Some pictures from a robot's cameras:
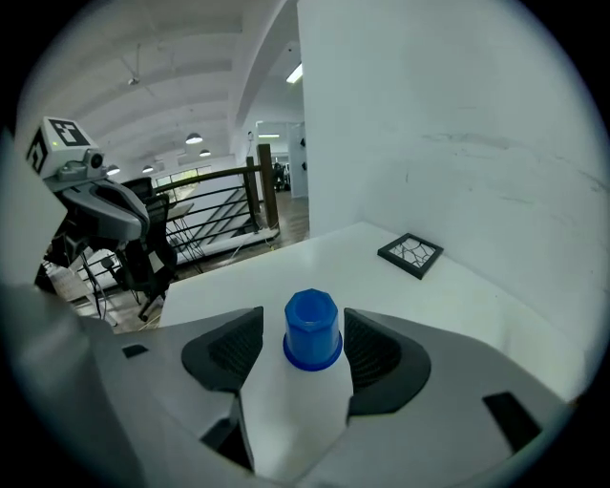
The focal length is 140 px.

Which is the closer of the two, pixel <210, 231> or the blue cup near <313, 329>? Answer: The blue cup near <313, 329>.
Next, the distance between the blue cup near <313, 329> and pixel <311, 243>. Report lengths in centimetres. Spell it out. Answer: Twenty-nine centimetres.
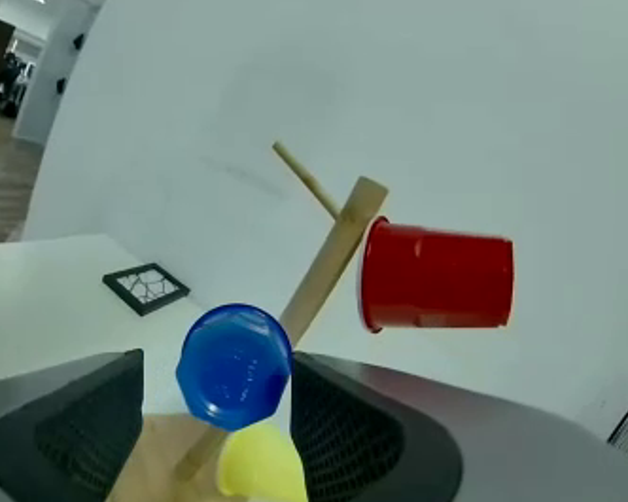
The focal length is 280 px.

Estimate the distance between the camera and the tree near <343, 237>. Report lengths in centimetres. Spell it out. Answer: Nineteen centimetres.
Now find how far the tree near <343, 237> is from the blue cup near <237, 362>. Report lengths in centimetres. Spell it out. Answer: Twelve centimetres.
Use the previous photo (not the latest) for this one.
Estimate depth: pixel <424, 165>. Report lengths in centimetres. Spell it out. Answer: Twenty-seven centimetres.
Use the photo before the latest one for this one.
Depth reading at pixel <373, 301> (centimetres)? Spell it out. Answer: Twenty-one centimetres.
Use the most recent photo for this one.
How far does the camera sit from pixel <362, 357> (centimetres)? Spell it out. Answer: Fifty-three centimetres.
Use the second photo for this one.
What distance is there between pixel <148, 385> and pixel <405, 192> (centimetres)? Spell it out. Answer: Forty-nine centimetres.
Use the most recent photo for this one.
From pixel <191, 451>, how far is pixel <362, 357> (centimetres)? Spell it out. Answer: Thirty-five centimetres.
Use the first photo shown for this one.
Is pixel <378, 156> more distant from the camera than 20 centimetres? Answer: Yep.
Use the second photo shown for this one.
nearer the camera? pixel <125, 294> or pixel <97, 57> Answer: Pixel <125, 294>.
